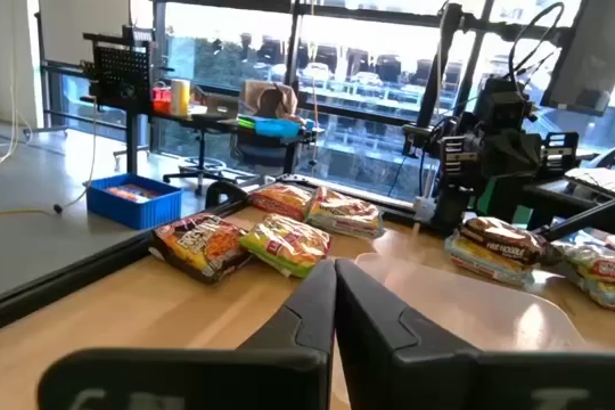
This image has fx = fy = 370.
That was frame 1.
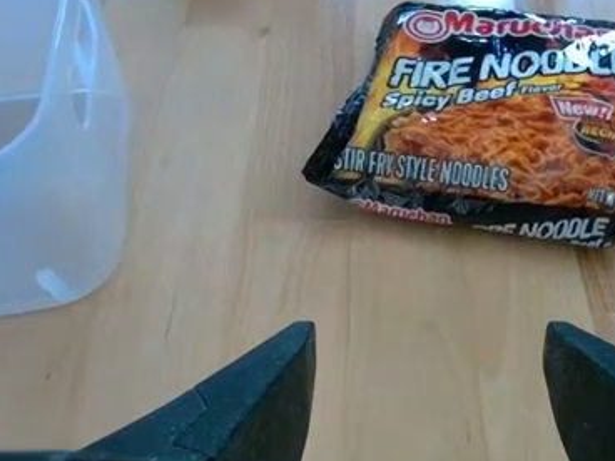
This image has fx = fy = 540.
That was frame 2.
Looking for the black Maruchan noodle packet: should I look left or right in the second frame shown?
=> Right
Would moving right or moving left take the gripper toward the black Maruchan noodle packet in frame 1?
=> Left
